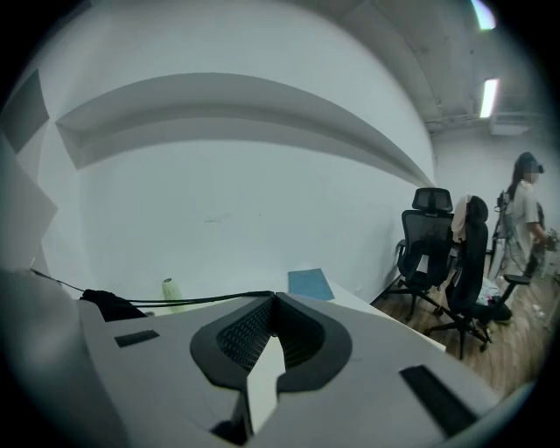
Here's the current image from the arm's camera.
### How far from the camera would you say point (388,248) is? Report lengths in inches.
Somewhere near 39.7 inches.

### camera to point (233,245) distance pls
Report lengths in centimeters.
I'd say 45.0 centimeters.

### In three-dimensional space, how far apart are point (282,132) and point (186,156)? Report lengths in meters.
Best guess: 0.355 meters.

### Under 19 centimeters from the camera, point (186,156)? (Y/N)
N

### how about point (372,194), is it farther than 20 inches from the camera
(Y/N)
Y

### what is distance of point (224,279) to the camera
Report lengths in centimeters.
The depth is 45.3 centimeters.

